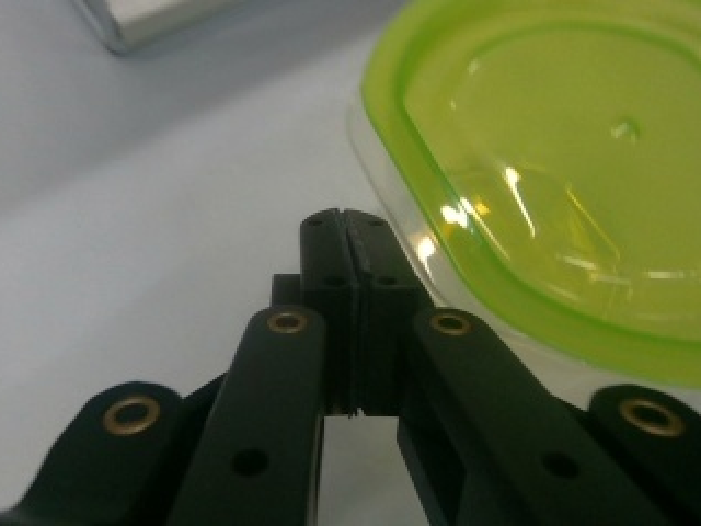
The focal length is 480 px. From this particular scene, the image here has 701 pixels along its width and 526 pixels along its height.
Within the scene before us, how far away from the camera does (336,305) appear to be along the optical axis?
0.086m

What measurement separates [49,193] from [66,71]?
55 millimetres

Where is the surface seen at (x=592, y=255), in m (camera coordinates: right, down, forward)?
(0.071, -0.002, 0.146)

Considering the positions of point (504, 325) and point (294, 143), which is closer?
point (504, 325)

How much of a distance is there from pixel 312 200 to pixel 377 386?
0.083 metres

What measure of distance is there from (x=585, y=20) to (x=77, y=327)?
0.695 feet

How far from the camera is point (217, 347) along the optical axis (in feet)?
0.430

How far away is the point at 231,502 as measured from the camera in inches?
1.83

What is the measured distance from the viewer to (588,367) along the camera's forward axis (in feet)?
0.437

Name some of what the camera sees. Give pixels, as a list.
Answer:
- lime green lid [590, 187]

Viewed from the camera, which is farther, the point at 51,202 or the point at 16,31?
the point at 16,31

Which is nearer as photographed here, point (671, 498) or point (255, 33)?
point (671, 498)

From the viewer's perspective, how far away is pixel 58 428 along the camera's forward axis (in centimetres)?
11.7

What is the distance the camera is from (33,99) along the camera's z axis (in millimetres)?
161

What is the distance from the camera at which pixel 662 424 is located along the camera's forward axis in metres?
0.065

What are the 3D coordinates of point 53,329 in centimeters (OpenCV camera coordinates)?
(-8.4, 1.9, 12.7)

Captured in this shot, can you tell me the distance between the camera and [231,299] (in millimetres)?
138

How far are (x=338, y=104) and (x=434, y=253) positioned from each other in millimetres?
69
